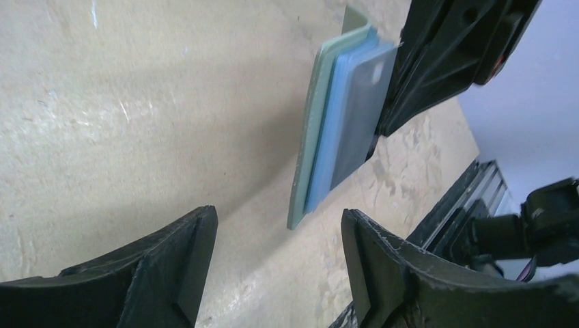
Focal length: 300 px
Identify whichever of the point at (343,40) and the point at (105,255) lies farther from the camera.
The point at (343,40).
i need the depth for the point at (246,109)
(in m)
0.241 meters.
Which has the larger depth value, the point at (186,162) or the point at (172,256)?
The point at (186,162).
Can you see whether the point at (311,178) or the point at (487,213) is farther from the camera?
The point at (487,213).
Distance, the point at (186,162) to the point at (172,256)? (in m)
0.110 meters.
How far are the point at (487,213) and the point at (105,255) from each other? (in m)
0.591 meters.
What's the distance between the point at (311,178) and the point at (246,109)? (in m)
0.110 meters.
